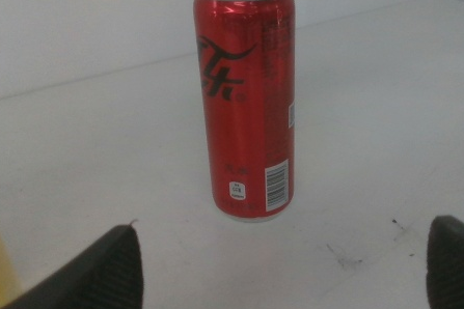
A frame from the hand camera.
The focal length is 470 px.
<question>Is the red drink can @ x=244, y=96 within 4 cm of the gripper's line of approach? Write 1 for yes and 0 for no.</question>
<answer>1</answer>
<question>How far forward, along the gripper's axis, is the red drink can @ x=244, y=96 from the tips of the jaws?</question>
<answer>roughly 6.0 in</answer>
